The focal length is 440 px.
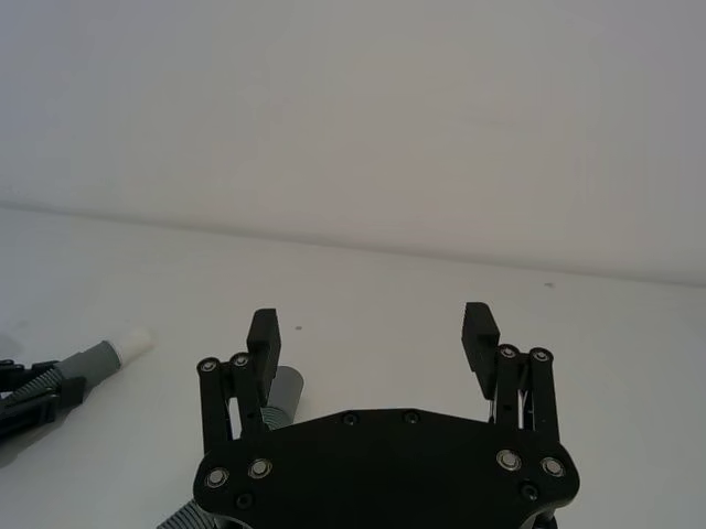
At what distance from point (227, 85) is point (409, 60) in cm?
17.6

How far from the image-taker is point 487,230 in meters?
0.442

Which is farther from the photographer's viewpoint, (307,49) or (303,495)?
(307,49)

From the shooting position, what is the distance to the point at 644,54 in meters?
0.339

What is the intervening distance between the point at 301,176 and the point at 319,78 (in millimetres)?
100

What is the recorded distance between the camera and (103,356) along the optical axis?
1.047 feet

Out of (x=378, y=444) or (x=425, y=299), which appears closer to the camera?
(x=378, y=444)

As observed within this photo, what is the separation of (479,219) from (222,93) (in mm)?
284

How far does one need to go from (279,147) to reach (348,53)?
0.115 meters

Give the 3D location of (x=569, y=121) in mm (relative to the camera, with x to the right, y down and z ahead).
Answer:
(187, -125, 375)

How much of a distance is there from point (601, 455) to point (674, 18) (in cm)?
32.1

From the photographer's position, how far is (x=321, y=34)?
1.236 feet

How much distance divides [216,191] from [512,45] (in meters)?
0.328

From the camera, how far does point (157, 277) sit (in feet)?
1.379

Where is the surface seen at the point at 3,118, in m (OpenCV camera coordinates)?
(-0.390, -0.162, 0.476)

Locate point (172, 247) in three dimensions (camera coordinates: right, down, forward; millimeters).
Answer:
(-198, -18, 468)

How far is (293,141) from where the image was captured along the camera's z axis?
43.6 cm

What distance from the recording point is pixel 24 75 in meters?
0.447

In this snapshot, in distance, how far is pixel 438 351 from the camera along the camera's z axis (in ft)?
1.126

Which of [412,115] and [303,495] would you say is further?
[412,115]

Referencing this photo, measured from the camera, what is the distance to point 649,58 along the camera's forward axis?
1.114ft
